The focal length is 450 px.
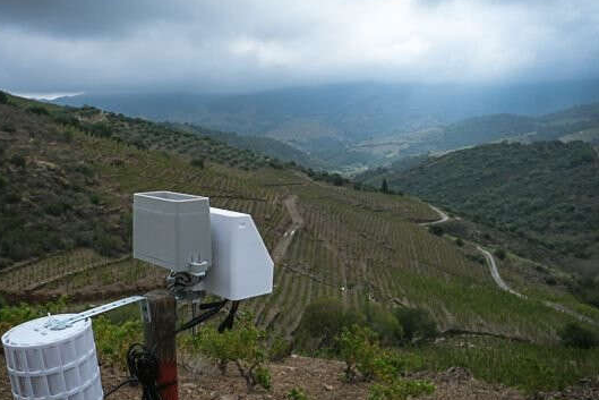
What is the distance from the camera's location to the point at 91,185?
31876mm

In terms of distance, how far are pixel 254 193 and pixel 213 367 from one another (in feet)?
127

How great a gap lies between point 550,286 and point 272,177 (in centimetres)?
3916

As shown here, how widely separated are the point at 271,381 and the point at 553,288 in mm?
50418

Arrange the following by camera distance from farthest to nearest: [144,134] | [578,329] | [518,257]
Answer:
[144,134] → [518,257] → [578,329]

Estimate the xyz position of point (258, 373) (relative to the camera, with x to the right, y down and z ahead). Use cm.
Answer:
(-58, 245, 620)

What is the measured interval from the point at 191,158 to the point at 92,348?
63.9 metres

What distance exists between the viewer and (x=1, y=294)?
698 inches

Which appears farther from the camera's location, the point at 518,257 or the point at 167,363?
the point at 518,257

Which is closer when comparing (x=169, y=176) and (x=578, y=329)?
(x=578, y=329)

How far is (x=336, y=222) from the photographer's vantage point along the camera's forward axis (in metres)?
45.4

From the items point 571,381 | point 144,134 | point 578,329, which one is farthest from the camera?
point 144,134

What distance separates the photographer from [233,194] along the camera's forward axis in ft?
138

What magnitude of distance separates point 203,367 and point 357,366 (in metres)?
2.49

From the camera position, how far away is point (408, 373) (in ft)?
28.1

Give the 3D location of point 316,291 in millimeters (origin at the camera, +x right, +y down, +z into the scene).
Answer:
(1035, 5711, 27560)

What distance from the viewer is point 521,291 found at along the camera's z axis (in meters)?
41.7

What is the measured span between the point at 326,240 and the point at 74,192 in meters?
20.0

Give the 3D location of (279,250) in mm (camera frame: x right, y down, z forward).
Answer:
(-1518, 3758, 32594)

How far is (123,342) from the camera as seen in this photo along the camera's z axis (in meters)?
6.15

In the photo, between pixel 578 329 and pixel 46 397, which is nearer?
pixel 46 397

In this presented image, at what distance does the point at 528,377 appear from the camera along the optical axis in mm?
8642

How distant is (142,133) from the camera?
2700 inches
